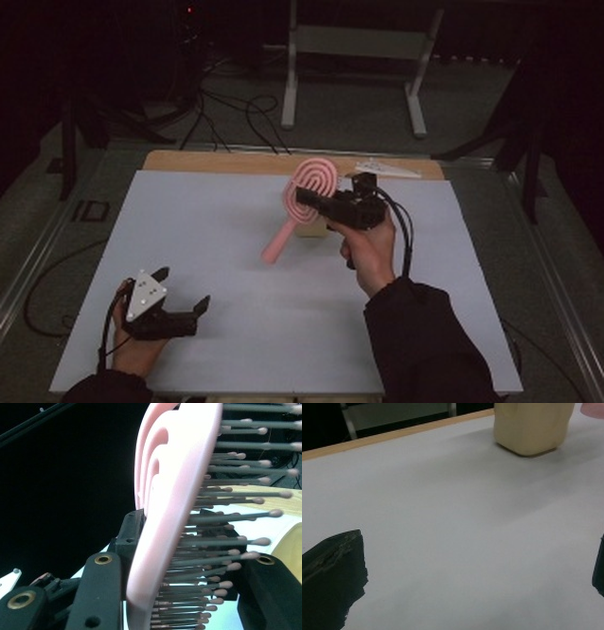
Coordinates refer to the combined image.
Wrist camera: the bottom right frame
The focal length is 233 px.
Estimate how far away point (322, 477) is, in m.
0.299
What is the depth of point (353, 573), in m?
0.079
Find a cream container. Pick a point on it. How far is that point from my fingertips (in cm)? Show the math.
Where the fingertips would meet: at (477, 547), depth ≈ 11.4 cm
Cream container: at (533, 428), depth ≈ 28.6 cm
Forward = object depth - fingertip depth = 28.6 - 11.4 = 17.2 cm
Right of the fingertips ≈ 8.5 cm
Down from the fingertips ≈ -13.6 cm
Straight-line distance = √(forward² + right² + down²) = √(17.2² + 8.5² + (-13.6)²) = 23.5 cm
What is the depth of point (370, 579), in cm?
17.6
